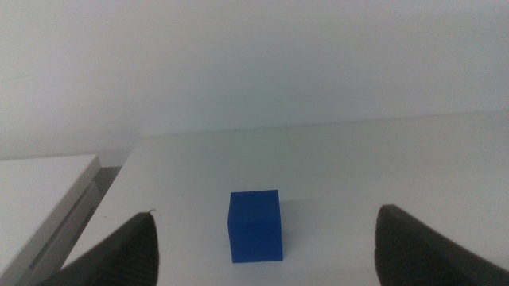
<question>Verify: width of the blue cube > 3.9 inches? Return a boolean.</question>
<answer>false</answer>
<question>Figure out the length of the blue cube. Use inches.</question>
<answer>2.7</answer>
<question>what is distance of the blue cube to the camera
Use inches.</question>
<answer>13.6</answer>
